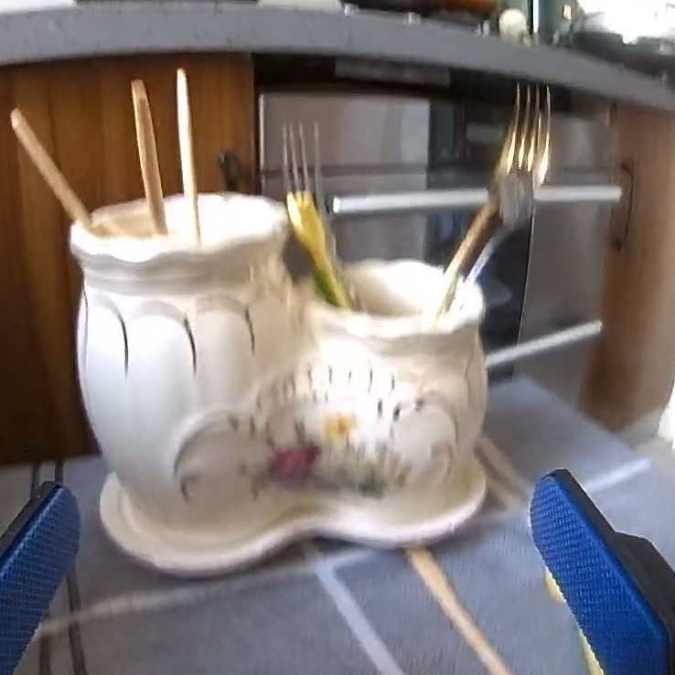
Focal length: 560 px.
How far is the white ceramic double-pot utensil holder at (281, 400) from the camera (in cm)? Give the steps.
Actual size ≈ 16.0 cm
Opposite edges: (82, 390), (485, 368)
Size in pixels = √((485 - 82)² + (390 - 368)²) = 404 px
Depth = focal length × actual size / size in pixels = 560 × 16.0 / 404 = 22.2 cm
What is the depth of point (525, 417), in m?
0.358
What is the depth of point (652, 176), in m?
0.833
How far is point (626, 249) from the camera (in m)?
0.850
